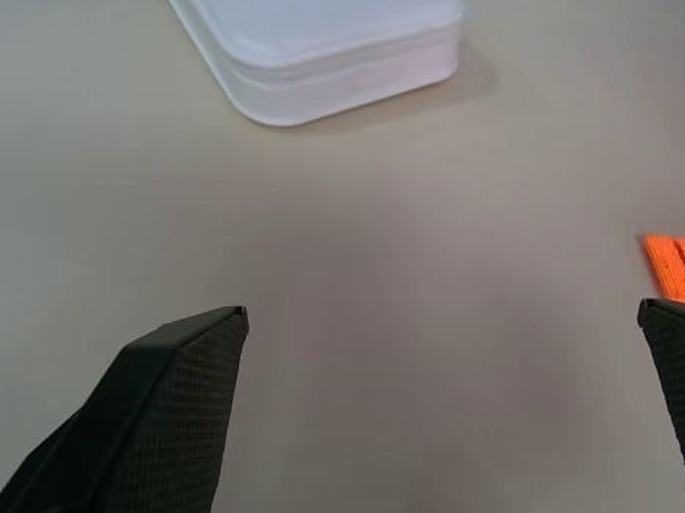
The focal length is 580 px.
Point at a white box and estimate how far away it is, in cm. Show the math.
Position in the image: (308, 22)
Opposite edges: (184, 22), (459, 22)
Size in the image = 459 − 184 = 275 px
Physical size ≈ 8.8 cm
Depth = focal length × physical size ÷ size in the image = 580 × 8.8 ÷ 275 = 18.6 cm
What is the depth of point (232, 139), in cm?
17.4
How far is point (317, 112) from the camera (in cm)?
18.1
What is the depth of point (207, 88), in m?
0.19
